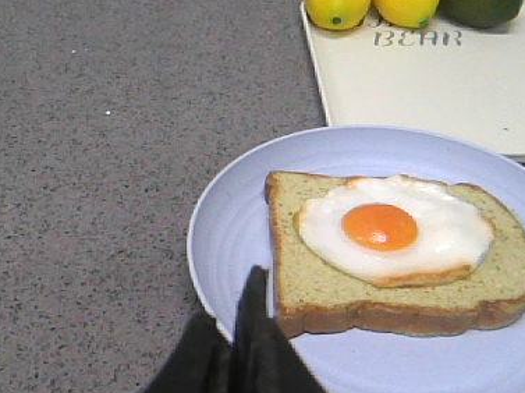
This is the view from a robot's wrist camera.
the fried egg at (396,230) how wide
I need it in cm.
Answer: around 10.4 cm
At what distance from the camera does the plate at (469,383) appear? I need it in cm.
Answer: around 33.0 cm
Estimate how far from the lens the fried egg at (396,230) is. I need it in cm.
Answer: around 36.3 cm
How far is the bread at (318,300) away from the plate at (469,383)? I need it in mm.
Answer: around 82 mm
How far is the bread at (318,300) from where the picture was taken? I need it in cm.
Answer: around 34.2 cm
